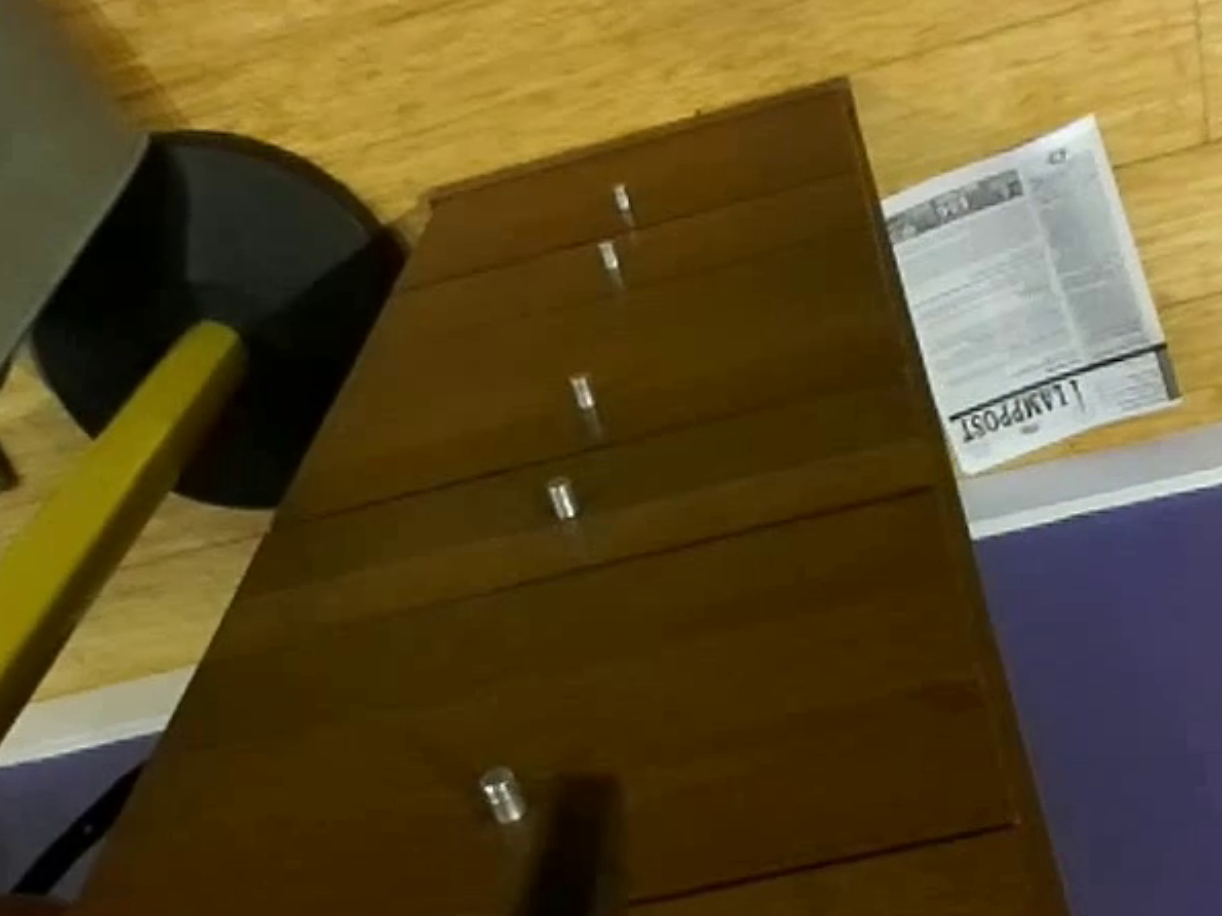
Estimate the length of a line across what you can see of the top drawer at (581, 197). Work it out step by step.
Actual size ≈ 33.1 cm
Edges: (419, 241), (853, 125)
Apparent size = sqrt((853 - 419)^2 + (241 - 125)^2) = 449 px
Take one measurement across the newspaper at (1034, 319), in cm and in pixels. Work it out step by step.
Actual size ≈ 26.0 cm
Edges: (984, 160), (1071, 436)
Apparent size = sqrt((1071 - 984)^2 + (436 - 160)^2) = 289 px
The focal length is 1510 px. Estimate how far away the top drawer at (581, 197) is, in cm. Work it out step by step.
Depth = focal length * actual size / apparent size = 1510 * 33.1 / 449 = 111.3 cm
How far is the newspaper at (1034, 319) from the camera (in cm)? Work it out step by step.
Depth = focal length * actual size / apparent size = 1510 * 26.0 / 289 = 135.8 cm
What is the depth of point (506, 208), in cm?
113.0
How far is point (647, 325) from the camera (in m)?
0.869
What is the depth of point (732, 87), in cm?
119.1
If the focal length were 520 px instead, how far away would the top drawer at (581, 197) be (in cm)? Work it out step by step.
Depth = focal length * actual size / apparent size = 520 * 33.1 / 449 = 38.3 cm
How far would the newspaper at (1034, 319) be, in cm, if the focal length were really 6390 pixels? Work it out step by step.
Depth = focal length * actual size / apparent size = 6390 * 26.0 / 289 = 574.9 cm
